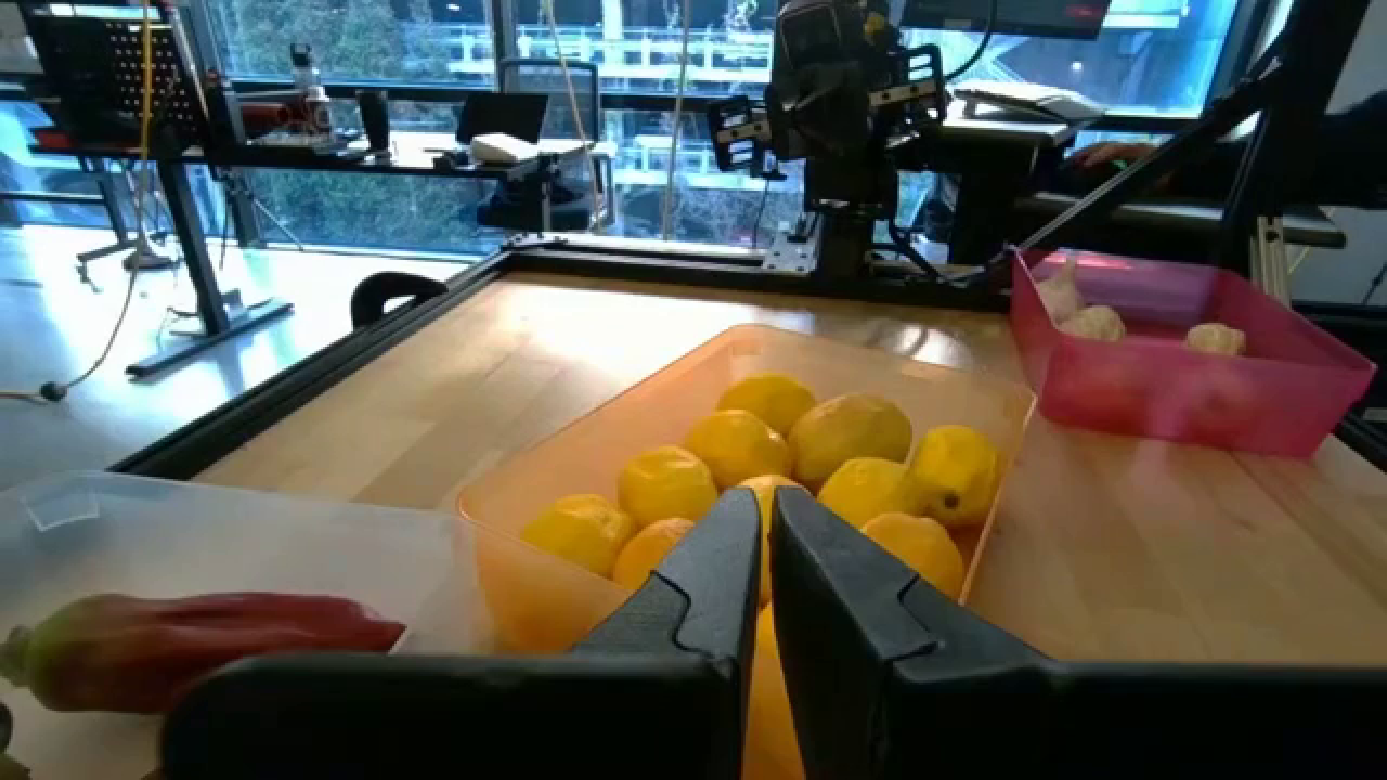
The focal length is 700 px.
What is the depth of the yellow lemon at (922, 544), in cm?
26.2
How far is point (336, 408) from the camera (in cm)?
47.3
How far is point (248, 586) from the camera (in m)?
0.26
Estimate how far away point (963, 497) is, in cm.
34.1
